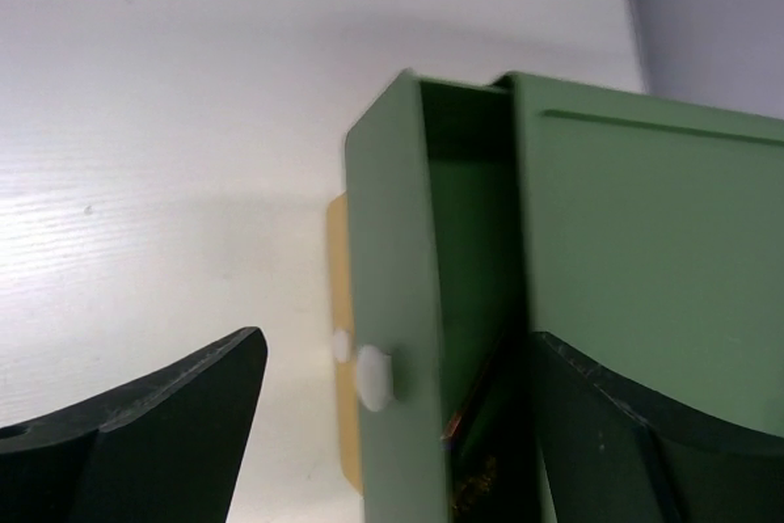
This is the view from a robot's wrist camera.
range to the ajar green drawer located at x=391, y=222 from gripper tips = 3.8 cm
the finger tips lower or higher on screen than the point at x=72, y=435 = higher
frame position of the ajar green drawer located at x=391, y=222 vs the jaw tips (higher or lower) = higher
